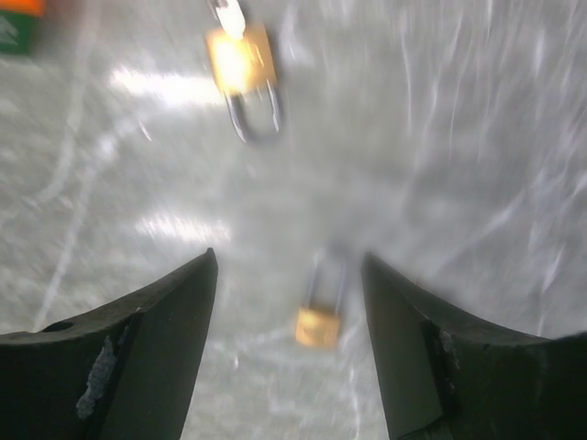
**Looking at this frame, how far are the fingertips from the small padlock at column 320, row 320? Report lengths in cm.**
approx. 11.8cm

